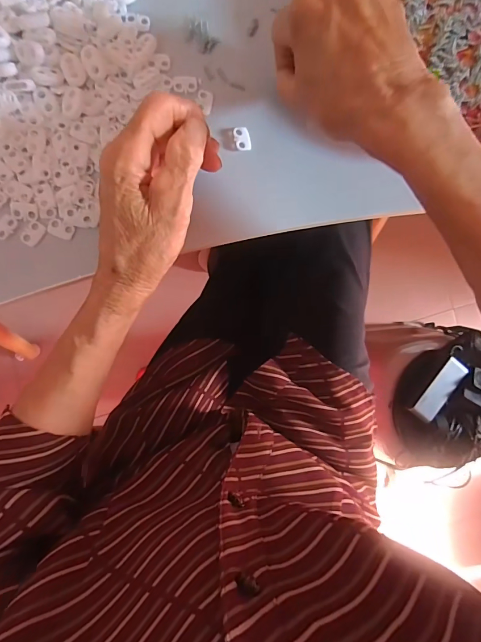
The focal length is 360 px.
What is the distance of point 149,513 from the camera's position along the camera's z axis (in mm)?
269

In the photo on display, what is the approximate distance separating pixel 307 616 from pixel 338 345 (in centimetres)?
25.4

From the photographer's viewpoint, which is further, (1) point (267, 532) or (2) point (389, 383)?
(2) point (389, 383)

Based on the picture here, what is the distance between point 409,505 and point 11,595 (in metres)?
1.00

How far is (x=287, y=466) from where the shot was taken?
0.33m

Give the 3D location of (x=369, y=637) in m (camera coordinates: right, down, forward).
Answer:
(0.063, 0.153, 0.175)

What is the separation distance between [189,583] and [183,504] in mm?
83

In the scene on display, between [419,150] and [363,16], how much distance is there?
0.08 metres

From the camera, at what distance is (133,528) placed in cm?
25.4

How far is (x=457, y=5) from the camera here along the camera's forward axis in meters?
0.30

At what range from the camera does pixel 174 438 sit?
36.7 cm

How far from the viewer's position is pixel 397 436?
28.17 inches

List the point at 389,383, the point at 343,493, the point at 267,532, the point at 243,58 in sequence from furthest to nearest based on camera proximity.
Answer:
the point at 389,383
the point at 343,493
the point at 243,58
the point at 267,532

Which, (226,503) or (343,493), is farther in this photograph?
(343,493)

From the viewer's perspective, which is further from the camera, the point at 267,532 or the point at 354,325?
the point at 354,325

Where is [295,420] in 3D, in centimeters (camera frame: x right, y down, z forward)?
(5.8, 10.5, 38.4)

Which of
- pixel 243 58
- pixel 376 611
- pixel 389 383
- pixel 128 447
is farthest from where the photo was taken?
pixel 389 383

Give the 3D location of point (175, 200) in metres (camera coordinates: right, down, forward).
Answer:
(-0.038, -0.070, 0.212)

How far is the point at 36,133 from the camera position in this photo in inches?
10.25

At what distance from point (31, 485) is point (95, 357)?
101 mm

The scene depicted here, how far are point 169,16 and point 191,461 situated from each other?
360mm

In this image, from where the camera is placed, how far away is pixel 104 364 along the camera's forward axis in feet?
0.87

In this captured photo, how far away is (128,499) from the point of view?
281mm
